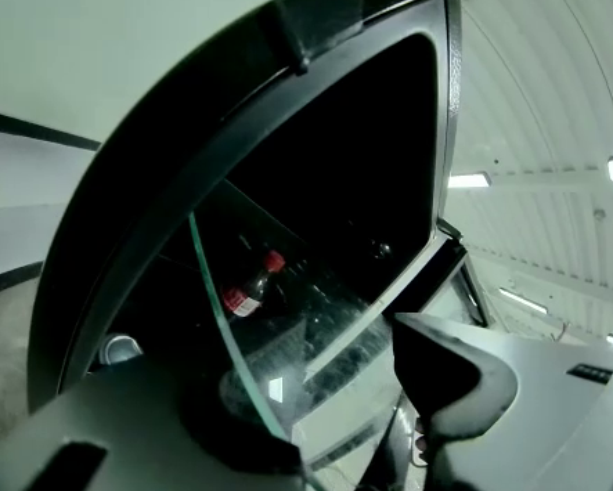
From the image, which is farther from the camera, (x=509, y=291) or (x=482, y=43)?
(x=509, y=291)

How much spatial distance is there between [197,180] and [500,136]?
2561mm

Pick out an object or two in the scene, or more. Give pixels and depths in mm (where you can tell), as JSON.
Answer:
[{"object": "red-capped bottle", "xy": [251, 285], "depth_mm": 275}, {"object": "glass shelf", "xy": [303, 327]}]

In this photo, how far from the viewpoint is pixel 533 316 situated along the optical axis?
2635 millimetres

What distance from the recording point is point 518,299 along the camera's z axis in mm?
2745

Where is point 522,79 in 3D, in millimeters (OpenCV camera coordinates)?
(1627, -1261, 760)

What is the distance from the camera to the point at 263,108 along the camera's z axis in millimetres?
56

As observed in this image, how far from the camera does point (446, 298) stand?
1.184 ft

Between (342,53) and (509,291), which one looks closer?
(342,53)

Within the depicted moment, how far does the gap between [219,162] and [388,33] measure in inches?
3.13

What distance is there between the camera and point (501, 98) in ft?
3.454

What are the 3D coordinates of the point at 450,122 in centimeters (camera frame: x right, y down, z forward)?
(10.5, -9.1, 11.5)

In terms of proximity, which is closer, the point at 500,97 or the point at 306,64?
the point at 306,64

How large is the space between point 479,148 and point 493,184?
1.568ft

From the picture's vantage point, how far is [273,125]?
0.071 meters

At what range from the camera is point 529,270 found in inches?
85.15

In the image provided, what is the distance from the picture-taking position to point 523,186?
4.519 feet

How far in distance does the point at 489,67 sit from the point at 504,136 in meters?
0.732
